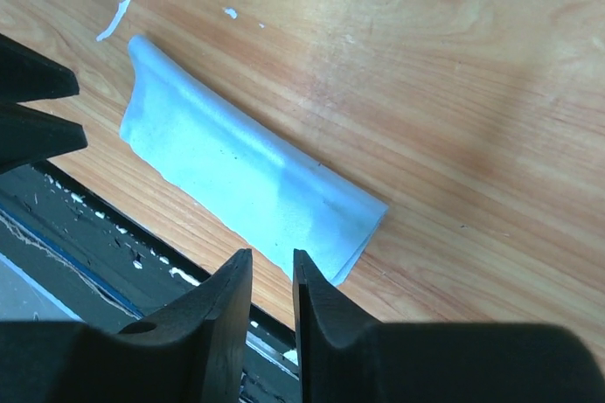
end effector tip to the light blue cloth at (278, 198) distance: 1.5 inches
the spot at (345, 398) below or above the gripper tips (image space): below
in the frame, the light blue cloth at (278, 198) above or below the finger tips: above
